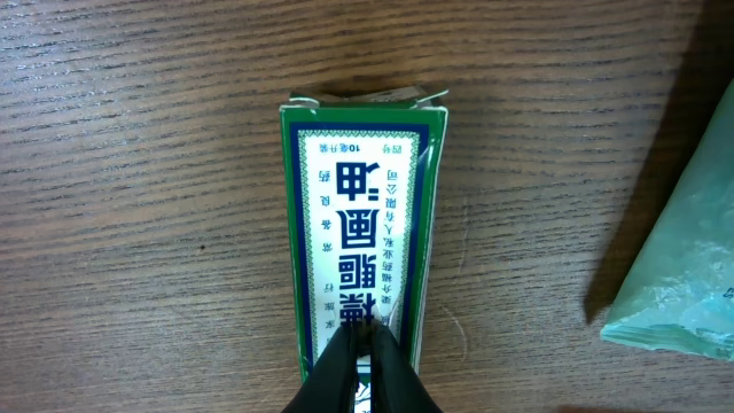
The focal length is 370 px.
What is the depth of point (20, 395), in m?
0.126
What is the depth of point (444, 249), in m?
0.114
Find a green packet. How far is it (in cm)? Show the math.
Location: (362, 141)
Edges: (289, 236), (431, 229)
Size in the image = √((431 - 289)² + (236 - 229)²) = 142 px
Real size ≈ 3.4 cm
Distance = focal length × real size / size in the image = 370 × 3.4 / 142 = 8.9 cm
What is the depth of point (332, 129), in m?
0.079
